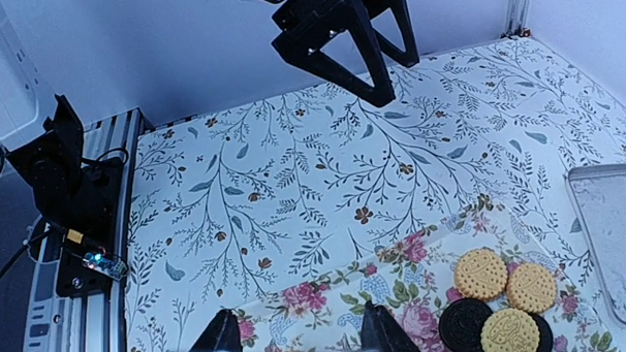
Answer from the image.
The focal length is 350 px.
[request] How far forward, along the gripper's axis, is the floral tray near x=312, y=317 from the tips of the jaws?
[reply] About 0.115 m
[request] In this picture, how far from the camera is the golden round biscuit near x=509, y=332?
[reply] About 0.201 m
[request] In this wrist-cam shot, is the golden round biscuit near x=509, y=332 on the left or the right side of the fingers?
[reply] Right
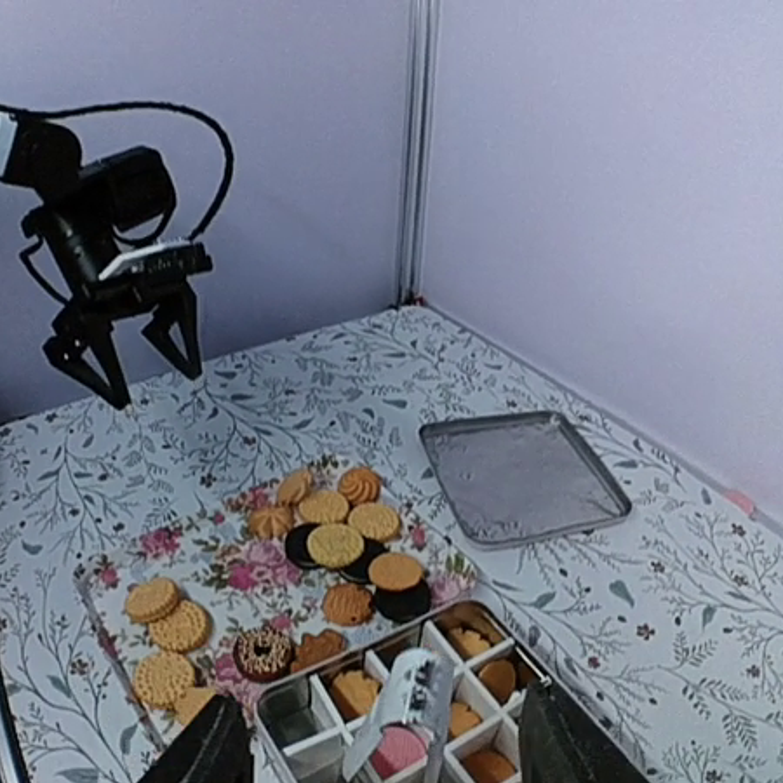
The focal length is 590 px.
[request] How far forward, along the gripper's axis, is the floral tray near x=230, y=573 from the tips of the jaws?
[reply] About 0.319 m
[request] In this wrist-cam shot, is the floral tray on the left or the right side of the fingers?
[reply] Left
